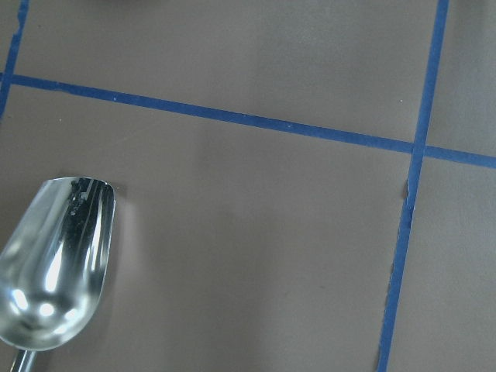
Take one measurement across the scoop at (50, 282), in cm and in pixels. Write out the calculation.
True span ≈ 15.2 cm
Endpoints: (42, 350), (64, 177)
Span in pixels = √((64 - 42)² + (350 - 177)²) = 174 px
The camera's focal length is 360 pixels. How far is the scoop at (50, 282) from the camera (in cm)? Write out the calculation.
Depth = focal length · true span / span in pixels = 360 · 15.2 / 174 = 31.4 cm
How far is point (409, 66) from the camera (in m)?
0.33
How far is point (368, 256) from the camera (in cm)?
32.5
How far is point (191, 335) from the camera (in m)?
0.33
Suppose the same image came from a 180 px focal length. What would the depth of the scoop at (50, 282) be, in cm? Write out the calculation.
Depth = focal length · true span / span in pixels = 180 · 15.2 / 174 = 15.7 cm
